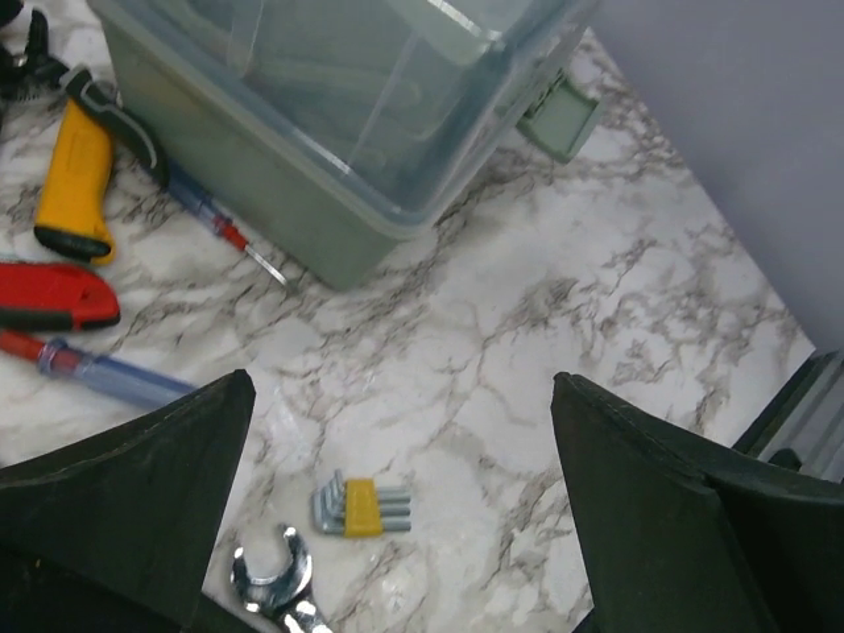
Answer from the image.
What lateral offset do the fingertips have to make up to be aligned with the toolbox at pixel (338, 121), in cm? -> 3.5cm to the left.
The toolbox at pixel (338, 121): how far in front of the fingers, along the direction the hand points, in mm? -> 149mm.
